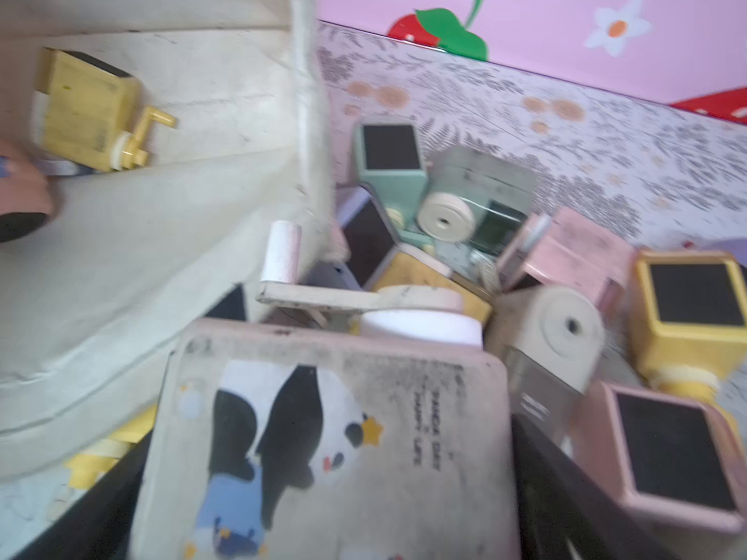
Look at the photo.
In pixel coordinates, is x of the panda sharpener at pixel <330, 438> minus x of the yellow sharpener at pixel <89, 109> positive or negative?
=> positive
If this image were a map with north pointing up, which of the panda sharpener at pixel <330, 438> or the yellow sharpener at pixel <89, 109> would lie further north?
=> the yellow sharpener
To tow the yellow sharpener at pixel <89, 109> toward the nearer side edge of the picture, do you pull it left?
=> yes
If the panda sharpener at pixel <330, 438> and the yellow sharpener at pixel <89, 109> were lined up directly in front of the lens without changing how far each is from it, which would stay fully visible, the yellow sharpener at pixel <89, 109> or the panda sharpener at pixel <330, 438>?
=> the panda sharpener
